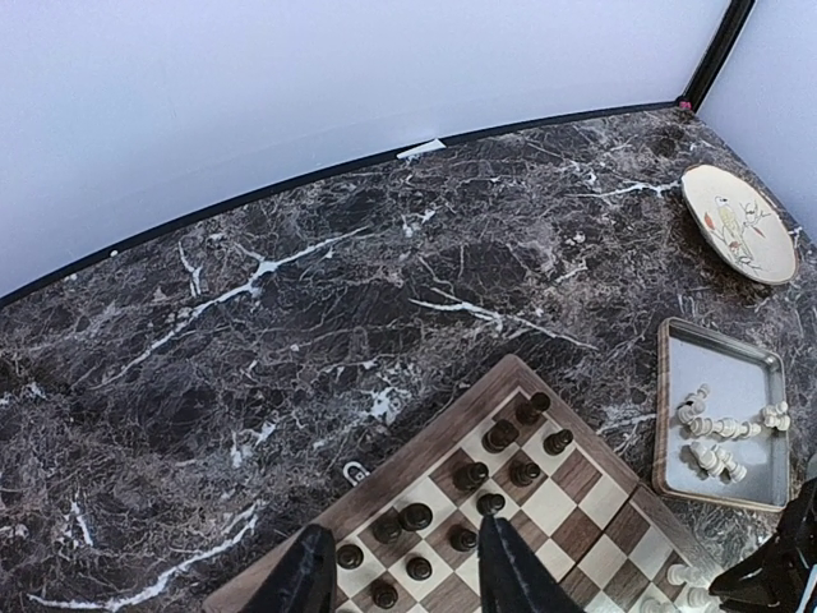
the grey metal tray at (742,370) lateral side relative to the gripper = right
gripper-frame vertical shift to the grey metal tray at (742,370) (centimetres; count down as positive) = +12
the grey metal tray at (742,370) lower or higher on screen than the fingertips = higher
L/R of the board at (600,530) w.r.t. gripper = right
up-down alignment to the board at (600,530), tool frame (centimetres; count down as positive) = +16
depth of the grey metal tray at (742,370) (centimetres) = 35
